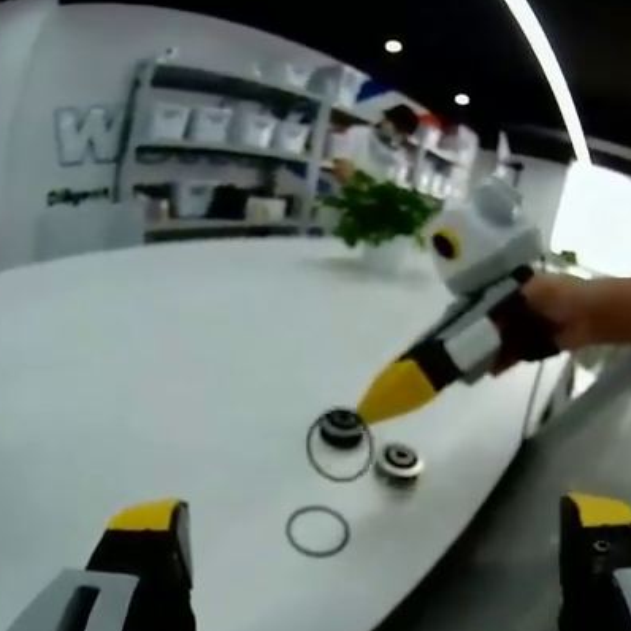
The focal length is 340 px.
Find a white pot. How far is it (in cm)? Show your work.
Position in the image: (386, 259)
Edges: (363, 256), (406, 256)
Size in pixels = 406 - 363 = 43 px
True size ≈ 13.0 cm
Distance = focal length * true size / size in pixels = 340 * 13.0 / 43 = 102.8 cm
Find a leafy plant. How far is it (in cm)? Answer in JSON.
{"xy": [382, 211], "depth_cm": 89.7}
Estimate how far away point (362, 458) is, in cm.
29.4
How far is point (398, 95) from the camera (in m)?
3.17
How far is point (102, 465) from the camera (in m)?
0.21
